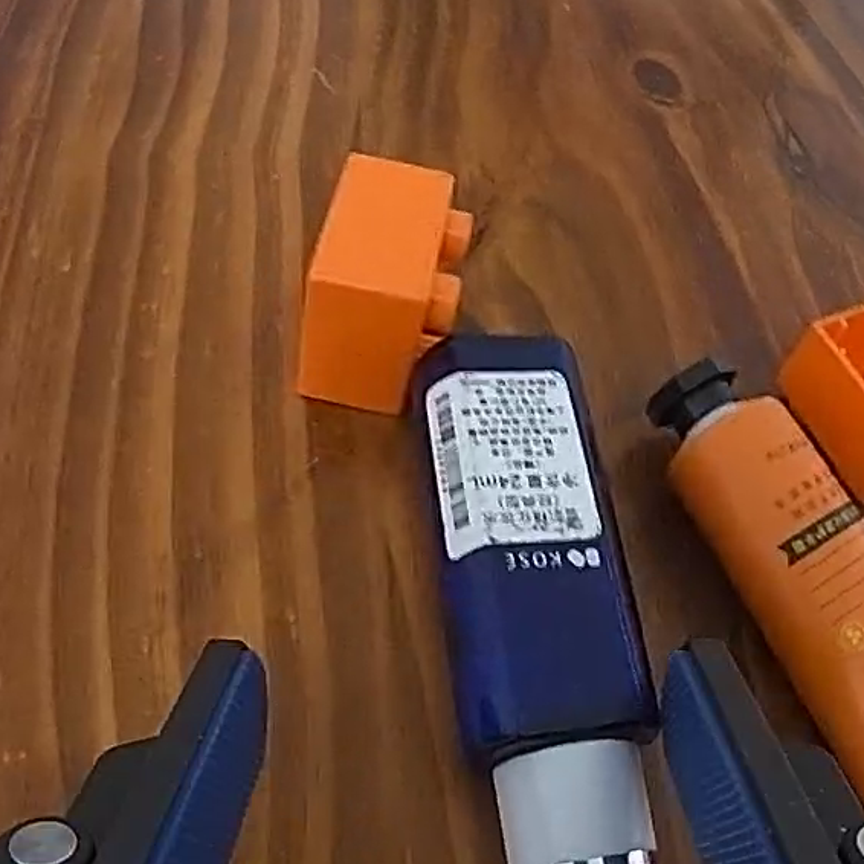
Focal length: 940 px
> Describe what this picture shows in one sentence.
A dark blue bottle lies on a wooden surface next to an orange toy brick, with an orange tube and part of another orange object to the right and two gripper fingers at the bottom.
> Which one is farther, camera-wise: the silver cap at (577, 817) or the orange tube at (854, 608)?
orange tube
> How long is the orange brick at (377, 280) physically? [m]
0.044
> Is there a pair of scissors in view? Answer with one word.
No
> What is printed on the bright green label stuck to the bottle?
The label on the bottle is white rather than green, and it has a barcode and small dark text.
